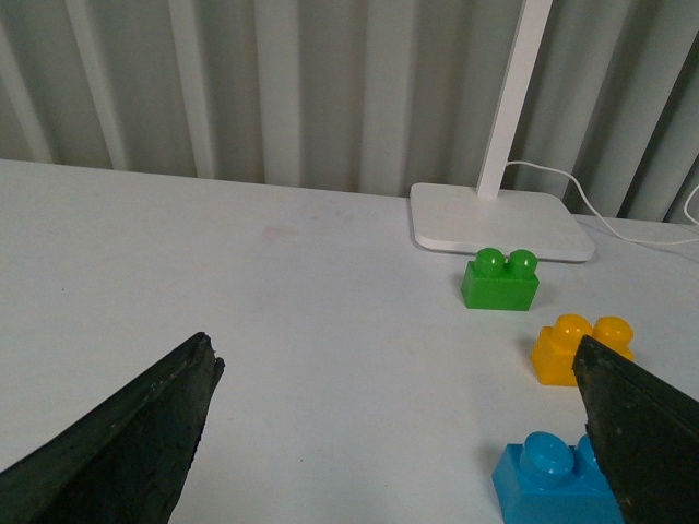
Question: What is the lateral distance, with direction, from the gripper tips to the block located at (496, 284)?
(A) 13.7 cm to the right
(B) 13.7 cm to the left
Answer: A

Question: how far do the fingers have to go forward to get to the block located at (496, 284)
(A) 97.4 cm
(B) 28.9 cm
(C) 43.3 cm
(D) 64.9 cm
Answer: B

